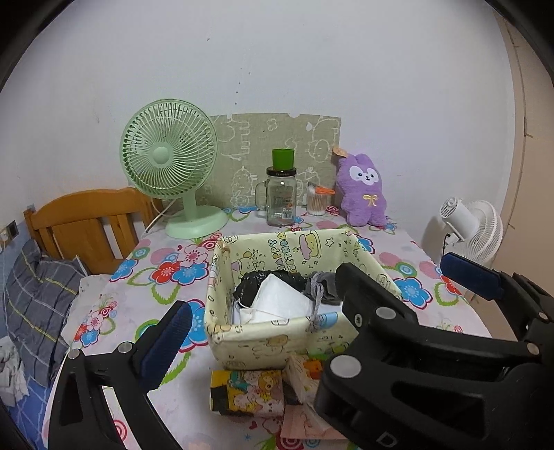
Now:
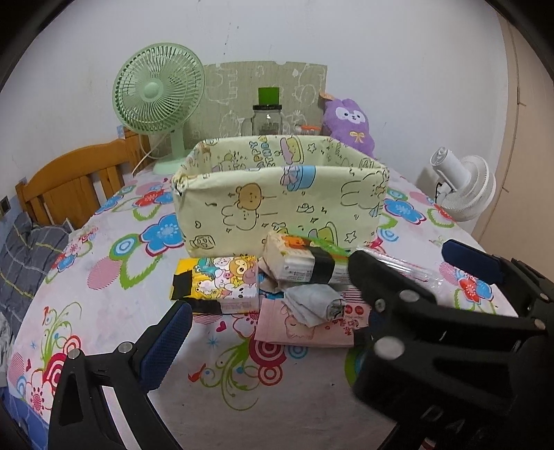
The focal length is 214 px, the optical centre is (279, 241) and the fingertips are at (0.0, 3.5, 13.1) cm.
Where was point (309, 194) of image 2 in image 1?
[328, 331]
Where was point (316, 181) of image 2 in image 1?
[337, 323]
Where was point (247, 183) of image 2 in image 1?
[277, 335]
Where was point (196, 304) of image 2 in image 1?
[233, 414]
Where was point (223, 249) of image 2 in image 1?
[251, 366]
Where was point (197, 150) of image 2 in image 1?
[217, 254]
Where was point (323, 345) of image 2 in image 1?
[332, 438]
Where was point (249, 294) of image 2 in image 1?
[277, 409]
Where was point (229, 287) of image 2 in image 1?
[260, 401]
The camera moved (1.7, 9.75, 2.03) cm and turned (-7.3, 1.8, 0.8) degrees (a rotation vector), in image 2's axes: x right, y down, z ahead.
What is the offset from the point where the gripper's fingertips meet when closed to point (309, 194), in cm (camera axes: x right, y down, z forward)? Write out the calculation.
Same point in image 1: (328, 331)
Lens distortion: too large to triangulate
Depth by eye: about 17.1 cm
Right of the camera: about 2.5 cm
Down from the camera: about -3.9 cm
Offset = (right, down, depth) - fingertips = (2.5, -3.9, 17.1) - (0.0, 3.5, 13.1) = (2.5, -7.4, 4.0) cm
Between the fingers? no
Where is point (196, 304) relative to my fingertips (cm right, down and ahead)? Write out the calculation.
Same point in image 1: (233, 414)
Lens distortion: too large to triangulate
Depth by eye: about 15.3 cm
Right of the camera: about -6.5 cm
Down from the camera: about 4.9 cm
Offset = (right, down, depth) - fingertips = (-6.5, 4.9, 15.3) - (0.0, 3.5, 13.1) = (-6.5, 1.4, 2.2) cm
Between the fingers? no
